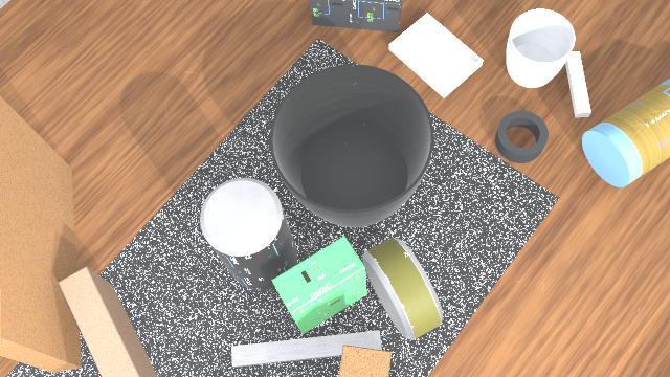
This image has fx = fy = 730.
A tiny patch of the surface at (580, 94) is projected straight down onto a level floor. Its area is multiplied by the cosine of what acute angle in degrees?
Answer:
approx. 1°
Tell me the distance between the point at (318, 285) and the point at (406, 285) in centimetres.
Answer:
approx. 7.1 centimetres
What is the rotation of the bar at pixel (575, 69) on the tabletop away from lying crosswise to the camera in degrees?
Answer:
approx. 88°
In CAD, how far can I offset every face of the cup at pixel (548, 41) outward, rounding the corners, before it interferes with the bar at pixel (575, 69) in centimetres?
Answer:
approx. 0.9 centimetres
